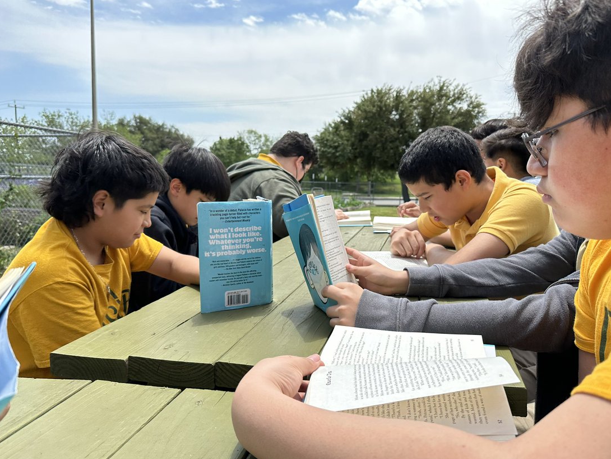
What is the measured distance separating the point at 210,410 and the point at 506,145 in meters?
3.50

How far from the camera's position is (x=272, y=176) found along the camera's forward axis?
3961 mm

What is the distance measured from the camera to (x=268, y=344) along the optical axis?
4.05 ft

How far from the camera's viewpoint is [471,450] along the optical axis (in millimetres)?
562

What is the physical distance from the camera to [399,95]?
24443 mm

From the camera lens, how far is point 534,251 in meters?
1.75

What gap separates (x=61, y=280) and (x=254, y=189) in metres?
2.37

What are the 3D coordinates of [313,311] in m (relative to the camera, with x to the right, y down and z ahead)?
(0.02, 0.26, 1.52)

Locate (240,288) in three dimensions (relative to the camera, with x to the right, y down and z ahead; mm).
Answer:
(-209, 191, 1570)

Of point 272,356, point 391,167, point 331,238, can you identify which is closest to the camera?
point 272,356

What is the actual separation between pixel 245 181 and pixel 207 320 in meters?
2.67

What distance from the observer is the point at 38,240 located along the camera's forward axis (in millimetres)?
1765

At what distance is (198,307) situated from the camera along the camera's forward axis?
158 centimetres

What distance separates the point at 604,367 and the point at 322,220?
96cm

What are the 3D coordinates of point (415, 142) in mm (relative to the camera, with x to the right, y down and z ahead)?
(562, -442, 2466)

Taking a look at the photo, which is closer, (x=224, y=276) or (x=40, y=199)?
(x=224, y=276)

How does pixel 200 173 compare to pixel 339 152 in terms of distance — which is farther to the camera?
pixel 339 152

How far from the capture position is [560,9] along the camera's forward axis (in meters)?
0.82

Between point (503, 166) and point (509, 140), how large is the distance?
0.68 feet

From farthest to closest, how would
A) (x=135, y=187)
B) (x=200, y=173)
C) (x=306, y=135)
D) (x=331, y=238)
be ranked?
1. (x=306, y=135)
2. (x=200, y=173)
3. (x=135, y=187)
4. (x=331, y=238)

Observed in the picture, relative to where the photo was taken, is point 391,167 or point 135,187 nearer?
point 135,187

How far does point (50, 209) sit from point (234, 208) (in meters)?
0.85

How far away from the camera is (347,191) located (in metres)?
27.2
